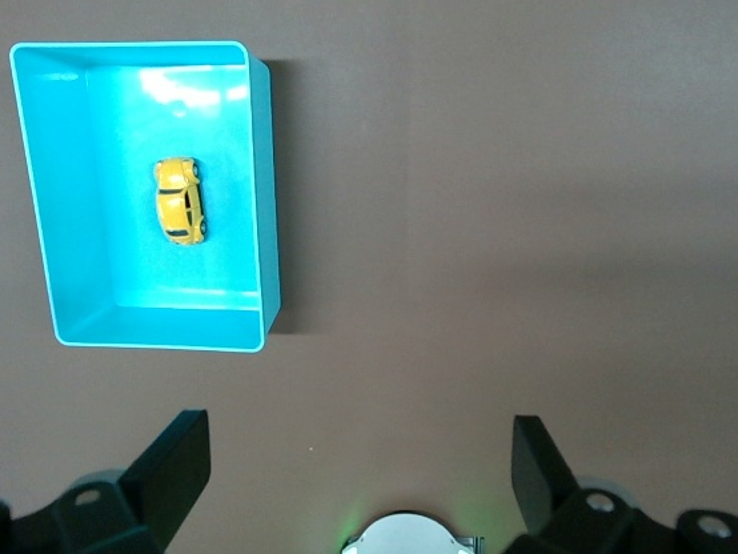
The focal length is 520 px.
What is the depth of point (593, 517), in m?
0.100
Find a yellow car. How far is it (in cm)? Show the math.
Pixel: (179, 191)
Opposite edges: (173, 157), (185, 244)
Size in pixels = √((185 - 173)² + (244 - 157)²) = 88 px
Physical size ≈ 10.4 cm
Depth = focal length × physical size / size in pixels = 520 × 10.4 / 88 = 61.5 cm
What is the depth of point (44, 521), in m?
0.102
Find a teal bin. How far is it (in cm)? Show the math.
Pixel: (107, 109)
Opposite edges: (139, 43), (153, 346)
Size in pixels = √((153 - 139)² + (346 - 43)²) = 303 px
Physical size ≈ 32.8 cm
Depth = focal length × physical size / size in pixels = 520 × 32.8 / 303 = 56.3 cm
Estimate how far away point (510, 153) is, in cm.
59.5
